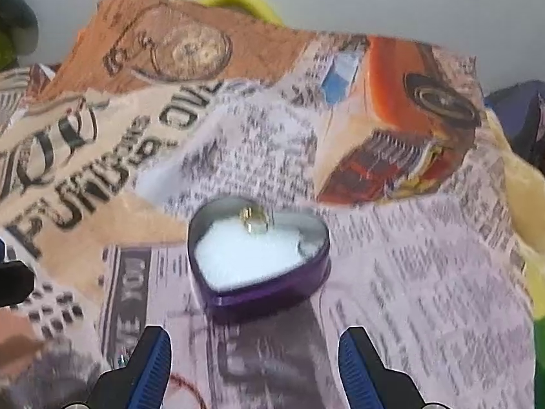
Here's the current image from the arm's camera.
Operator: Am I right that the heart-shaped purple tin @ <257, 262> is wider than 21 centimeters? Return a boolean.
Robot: false
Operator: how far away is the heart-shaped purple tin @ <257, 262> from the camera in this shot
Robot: about 27.0 centimeters
